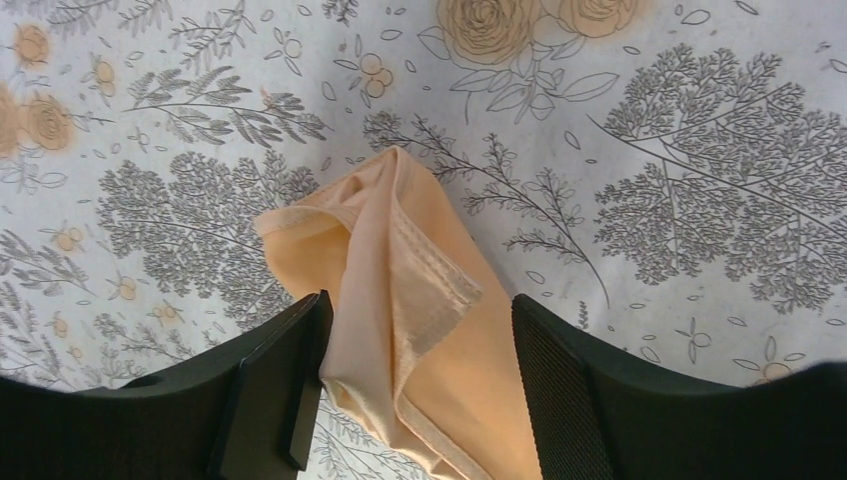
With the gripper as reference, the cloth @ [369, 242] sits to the left.
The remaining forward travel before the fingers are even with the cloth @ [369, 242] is 0.6 inches.
